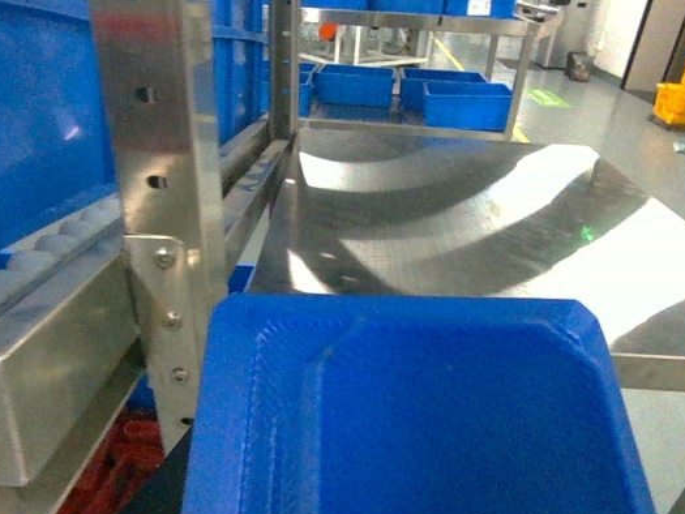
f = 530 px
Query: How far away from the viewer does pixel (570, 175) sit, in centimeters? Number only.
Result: 87.3
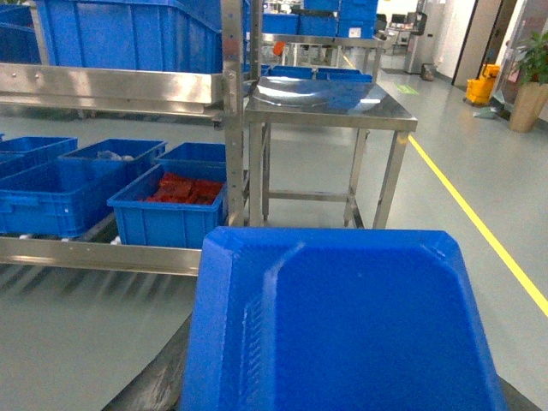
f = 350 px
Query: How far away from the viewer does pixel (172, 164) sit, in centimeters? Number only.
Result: 156.3
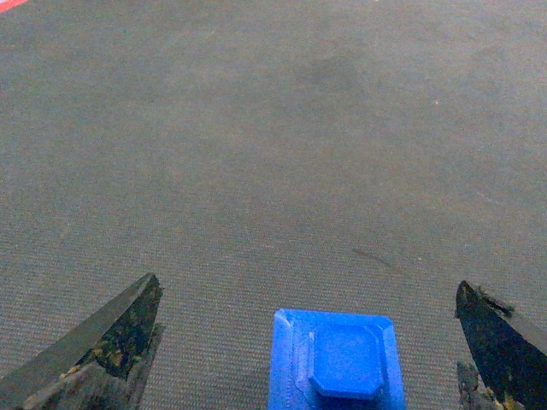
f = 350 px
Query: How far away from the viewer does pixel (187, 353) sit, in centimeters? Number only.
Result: 18.6
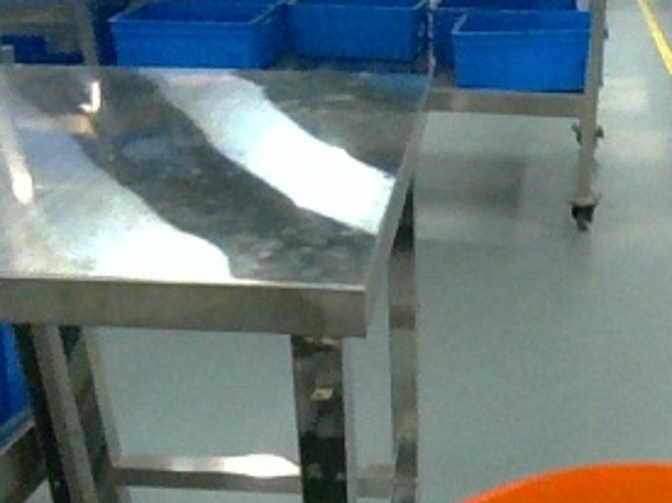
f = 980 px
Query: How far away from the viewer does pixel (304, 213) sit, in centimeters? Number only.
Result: 83.8
